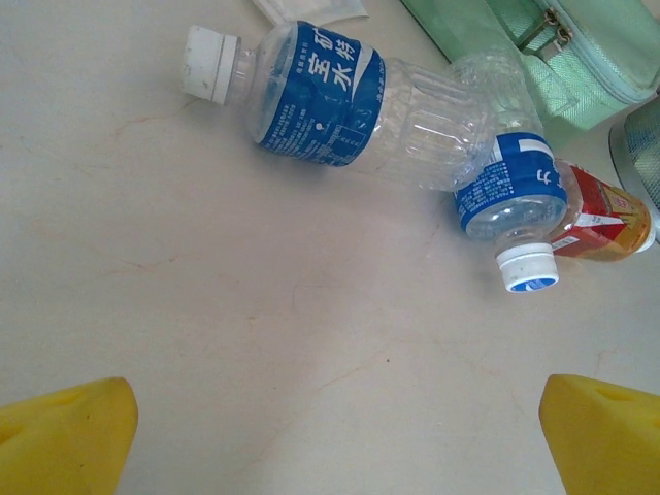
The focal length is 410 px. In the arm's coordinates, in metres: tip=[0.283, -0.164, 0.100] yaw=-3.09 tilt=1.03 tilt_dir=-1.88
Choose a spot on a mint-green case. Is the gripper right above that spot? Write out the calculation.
Mint-green case: pixel (585, 77)
Spot straight below the gripper: (228, 423)
Gap right in the image ~ 0.218 m
Gap up in the image ~ 0.237 m
Image right, in the arm's axes = (cos(yaw), sin(yaw)) = (cos(-3.09), sin(-3.09)) = (-0.999, -0.052)
Image up, in the arm's axes = (-sin(yaw), cos(yaw)) = (0.052, -0.999)
Move = gap right * image right + gap up * image up = 0.218 * (-0.999, -0.052) + 0.237 * (0.052, -0.999) = (-0.205, -0.248) m
Goal = tip + move = (0.283, -0.164) + (-0.205, -0.248) = (0.078, -0.412) m
Length of the move = sqrt((-0.205)**2 + (-0.248)**2) = 0.322 m
Lined up (within 0.02 m)? 0.322 >= 0.02, so no
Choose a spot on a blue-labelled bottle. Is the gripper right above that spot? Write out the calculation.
Blue-labelled bottle: pixel (324, 100)
Spot straight below the gripper: (228, 423)
Gap right in the image ~ 0.012 m
Gap up in the image ~ 0.129 m
Image right, in the arm's axes = (cos(yaw), sin(yaw)) = (cos(-3.09), sin(-3.09)) = (-0.999, -0.052)
Image up, in the arm's axes = (-sin(yaw), cos(yaw)) = (0.052, -0.999)
Move = gap right * image right + gap up * image up = 0.012 * (-0.999, -0.052) + 0.129 * (0.052, -0.999) = (-0.005, -0.129) m
Goal = tip + move = (0.283, -0.164) + (-0.005, -0.129) = (0.278, -0.293) m
Length of the move = sqrt((-0.005)**2 + (-0.129)**2) = 0.129 m
Lined up (within 0.02 m)? 0.129 >= 0.02, so no
